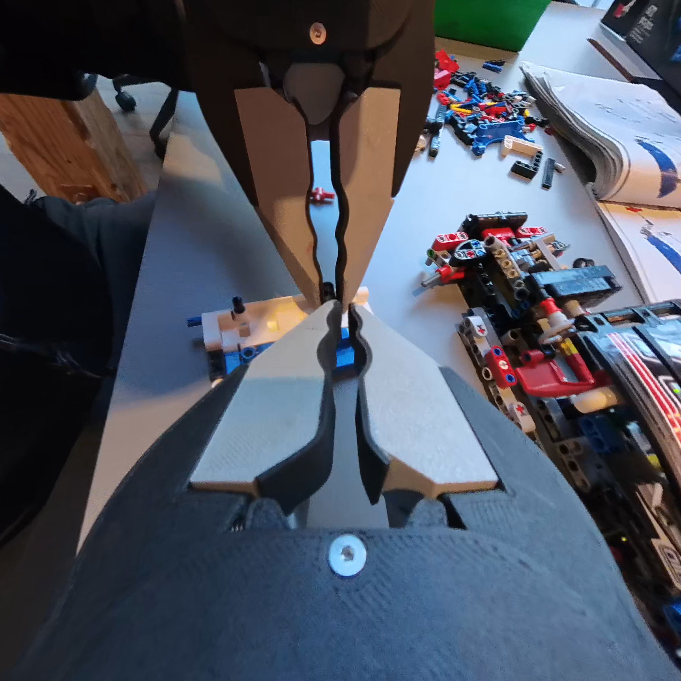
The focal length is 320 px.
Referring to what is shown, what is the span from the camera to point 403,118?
12.9 cm

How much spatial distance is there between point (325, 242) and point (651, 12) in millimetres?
696

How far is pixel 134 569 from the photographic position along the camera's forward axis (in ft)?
0.172

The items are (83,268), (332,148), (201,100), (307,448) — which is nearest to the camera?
(307,448)

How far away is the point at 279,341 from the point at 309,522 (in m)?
0.091

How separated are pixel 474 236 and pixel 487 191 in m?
0.097

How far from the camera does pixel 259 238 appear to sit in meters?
0.222

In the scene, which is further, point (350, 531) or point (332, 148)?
point (332, 148)

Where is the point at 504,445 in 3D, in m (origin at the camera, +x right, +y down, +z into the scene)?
(0.037, 0.024, 0.072)

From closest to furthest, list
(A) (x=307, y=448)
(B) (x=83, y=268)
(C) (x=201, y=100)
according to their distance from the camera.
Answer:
(A) (x=307, y=448), (C) (x=201, y=100), (B) (x=83, y=268)

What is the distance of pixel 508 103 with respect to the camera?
1.148 ft

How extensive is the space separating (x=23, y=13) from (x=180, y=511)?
13.37 inches

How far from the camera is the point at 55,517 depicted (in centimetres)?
20.5

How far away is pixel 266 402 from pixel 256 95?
11.5cm

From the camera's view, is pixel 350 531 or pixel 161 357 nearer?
pixel 350 531

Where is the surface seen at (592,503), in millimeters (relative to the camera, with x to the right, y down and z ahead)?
(120, 77, 150)

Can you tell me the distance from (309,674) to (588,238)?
0.338 metres

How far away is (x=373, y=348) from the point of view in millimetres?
103

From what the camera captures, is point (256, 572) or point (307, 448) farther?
point (307, 448)

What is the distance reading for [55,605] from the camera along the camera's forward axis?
187 millimetres

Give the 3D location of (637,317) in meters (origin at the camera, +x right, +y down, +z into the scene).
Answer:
(0.134, -0.011, 0.140)

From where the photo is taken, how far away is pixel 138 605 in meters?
0.045

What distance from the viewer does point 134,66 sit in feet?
0.777
